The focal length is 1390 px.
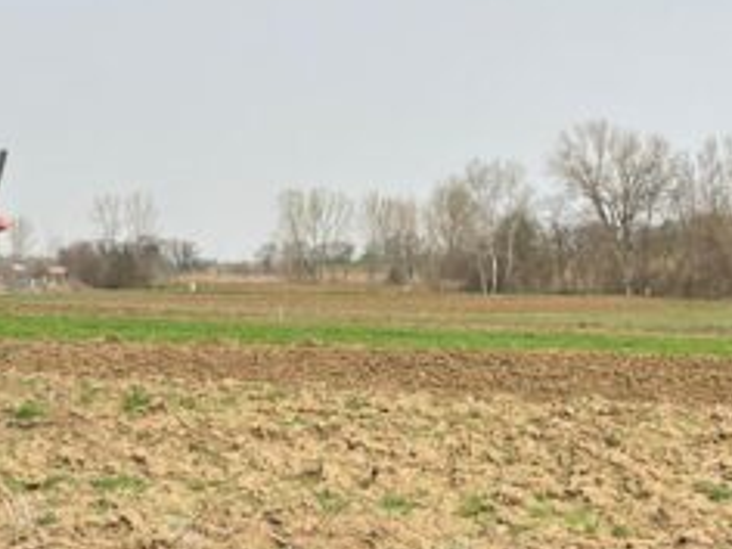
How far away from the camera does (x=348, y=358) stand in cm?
2058

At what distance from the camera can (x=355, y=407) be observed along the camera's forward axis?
42.1 ft

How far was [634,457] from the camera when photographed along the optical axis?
32.3ft

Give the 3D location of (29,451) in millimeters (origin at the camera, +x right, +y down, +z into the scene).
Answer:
(-2333, 1226, 9496)

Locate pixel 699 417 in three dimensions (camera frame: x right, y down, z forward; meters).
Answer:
(2.90, 1.25, 12.34)

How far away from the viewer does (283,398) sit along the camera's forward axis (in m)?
13.7

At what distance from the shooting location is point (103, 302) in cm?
5525

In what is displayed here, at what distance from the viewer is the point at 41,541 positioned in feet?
21.3

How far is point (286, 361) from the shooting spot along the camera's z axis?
1969 centimetres

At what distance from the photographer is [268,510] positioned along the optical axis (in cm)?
767

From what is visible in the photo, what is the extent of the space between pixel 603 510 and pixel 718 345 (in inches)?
783

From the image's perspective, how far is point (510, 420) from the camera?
11.8m

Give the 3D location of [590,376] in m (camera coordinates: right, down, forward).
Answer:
(2.88, 1.33, 18.19)

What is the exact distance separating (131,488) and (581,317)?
3954cm
